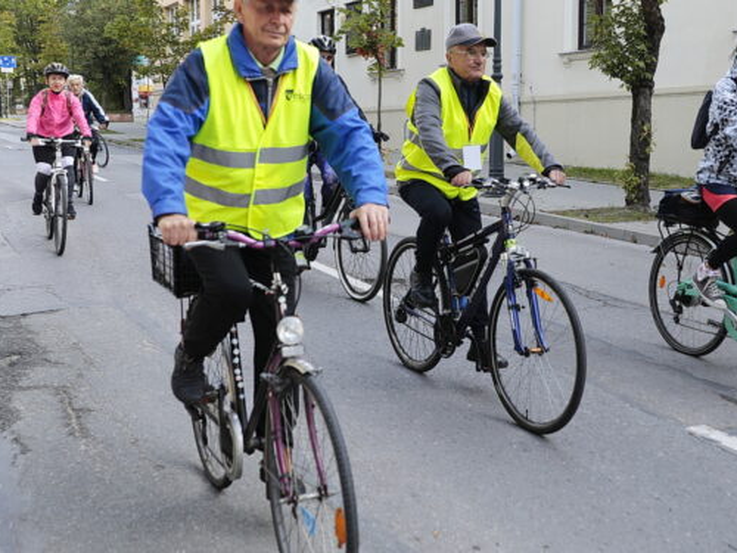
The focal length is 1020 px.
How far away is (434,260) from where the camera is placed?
5475mm

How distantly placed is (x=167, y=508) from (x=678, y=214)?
359cm

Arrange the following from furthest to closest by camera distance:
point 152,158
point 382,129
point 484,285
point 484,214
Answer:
point 382,129 → point 484,214 → point 484,285 → point 152,158

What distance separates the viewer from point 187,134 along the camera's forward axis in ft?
10.6

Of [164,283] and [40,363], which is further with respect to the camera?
[40,363]

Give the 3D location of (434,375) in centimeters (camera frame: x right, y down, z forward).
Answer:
(37, 56, 571)

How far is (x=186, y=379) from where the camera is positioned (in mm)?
3710

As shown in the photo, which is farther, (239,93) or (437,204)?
(437,204)

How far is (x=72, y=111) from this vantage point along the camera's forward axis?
1099cm

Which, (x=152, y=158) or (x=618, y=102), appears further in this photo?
(x=618, y=102)

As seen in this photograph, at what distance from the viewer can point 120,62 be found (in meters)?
48.7

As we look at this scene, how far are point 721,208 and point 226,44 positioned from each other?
3.34m

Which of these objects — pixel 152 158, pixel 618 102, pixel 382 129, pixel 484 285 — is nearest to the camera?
pixel 152 158

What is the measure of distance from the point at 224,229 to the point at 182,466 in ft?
5.13

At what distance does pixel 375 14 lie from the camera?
21.7 m

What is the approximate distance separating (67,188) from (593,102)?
12540 millimetres

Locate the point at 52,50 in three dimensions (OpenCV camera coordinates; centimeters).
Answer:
(-1422, -1016, 4644)

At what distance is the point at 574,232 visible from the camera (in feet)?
40.1

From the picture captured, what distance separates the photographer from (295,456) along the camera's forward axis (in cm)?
300

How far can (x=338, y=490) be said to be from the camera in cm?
276

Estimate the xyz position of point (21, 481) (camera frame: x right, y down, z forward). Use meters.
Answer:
(-1.38, 0.81, 4.10)

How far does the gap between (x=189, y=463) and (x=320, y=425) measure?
5.29ft

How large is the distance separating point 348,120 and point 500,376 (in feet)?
6.31
